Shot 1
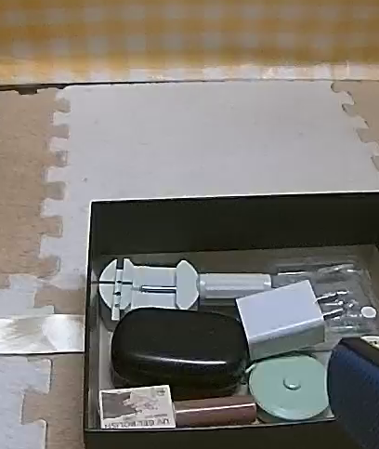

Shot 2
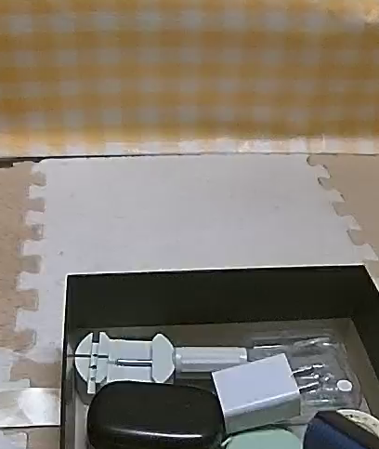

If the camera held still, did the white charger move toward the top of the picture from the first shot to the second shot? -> No.
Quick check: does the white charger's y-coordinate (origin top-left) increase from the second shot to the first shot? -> No.
